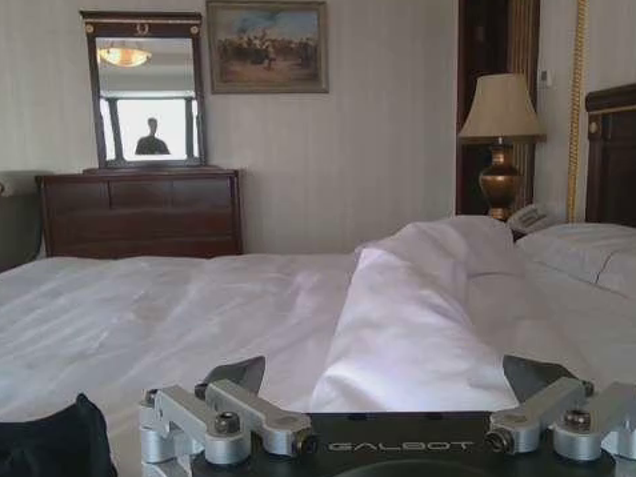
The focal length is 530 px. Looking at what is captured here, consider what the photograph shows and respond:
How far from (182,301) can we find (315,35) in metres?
2.84

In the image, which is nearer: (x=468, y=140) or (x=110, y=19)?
(x=468, y=140)

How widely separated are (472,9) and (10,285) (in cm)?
318.2

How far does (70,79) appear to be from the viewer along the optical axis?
3.53 m

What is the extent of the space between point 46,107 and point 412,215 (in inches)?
101.46

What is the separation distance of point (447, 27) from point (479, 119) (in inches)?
60.09

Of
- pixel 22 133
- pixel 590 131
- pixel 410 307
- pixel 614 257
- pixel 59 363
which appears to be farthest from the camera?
pixel 22 133

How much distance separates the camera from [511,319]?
0.72m

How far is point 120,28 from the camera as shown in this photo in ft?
11.39

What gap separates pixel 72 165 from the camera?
3613 millimetres

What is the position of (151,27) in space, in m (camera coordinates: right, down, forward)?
(-1.067, -1.362, 3.483)

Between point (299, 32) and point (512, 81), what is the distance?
1.70 metres

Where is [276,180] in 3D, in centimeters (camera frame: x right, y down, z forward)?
(-28.4, -40.7, 375.3)

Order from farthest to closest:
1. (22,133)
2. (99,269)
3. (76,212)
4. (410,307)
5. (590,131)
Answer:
(22,133)
(76,212)
(590,131)
(99,269)
(410,307)

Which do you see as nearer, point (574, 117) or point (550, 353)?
point (550, 353)

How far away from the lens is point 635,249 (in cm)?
141.8

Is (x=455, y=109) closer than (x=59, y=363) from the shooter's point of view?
No

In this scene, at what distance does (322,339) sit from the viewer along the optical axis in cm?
95.6

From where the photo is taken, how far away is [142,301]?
123.9 centimetres

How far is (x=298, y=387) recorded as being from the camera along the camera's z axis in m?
0.79

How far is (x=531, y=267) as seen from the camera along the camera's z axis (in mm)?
1714

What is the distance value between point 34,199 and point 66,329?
2504 mm

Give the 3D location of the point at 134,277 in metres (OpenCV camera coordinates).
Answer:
(-0.501, 0.109, 1.479)
